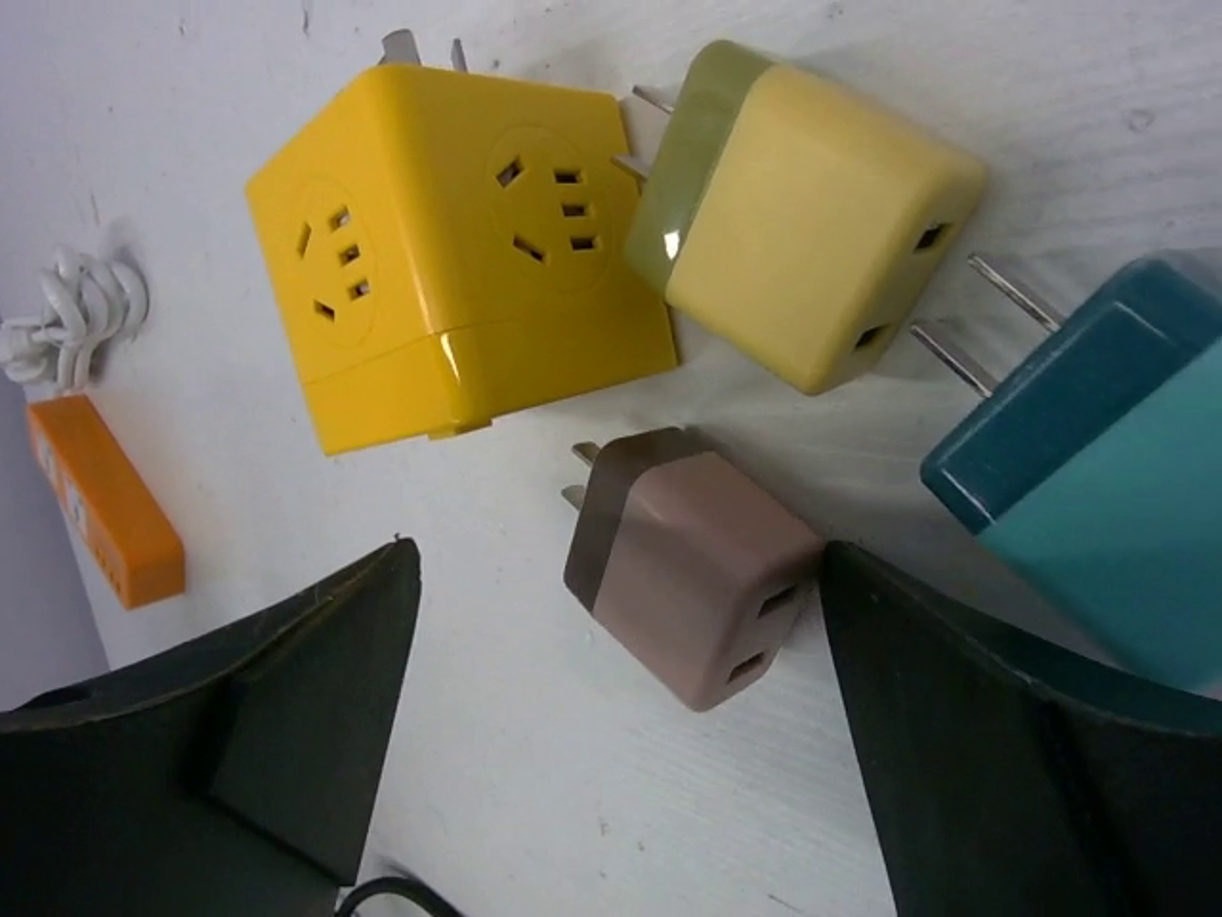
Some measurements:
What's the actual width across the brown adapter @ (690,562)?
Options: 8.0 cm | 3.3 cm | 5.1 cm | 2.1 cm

5.1 cm

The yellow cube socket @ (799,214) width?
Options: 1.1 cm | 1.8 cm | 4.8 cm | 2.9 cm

4.8 cm

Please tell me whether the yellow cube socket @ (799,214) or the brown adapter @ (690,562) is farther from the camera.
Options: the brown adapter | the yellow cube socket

the brown adapter

